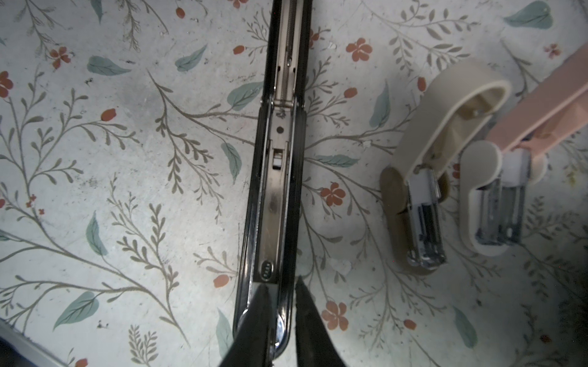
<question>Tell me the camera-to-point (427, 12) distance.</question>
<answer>145 mm</answer>
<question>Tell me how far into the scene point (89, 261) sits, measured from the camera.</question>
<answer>139 mm</answer>
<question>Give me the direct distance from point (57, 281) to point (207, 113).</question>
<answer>147 mm</answer>
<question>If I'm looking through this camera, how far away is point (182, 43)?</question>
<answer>146 mm</answer>
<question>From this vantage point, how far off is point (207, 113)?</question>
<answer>143 mm</answer>
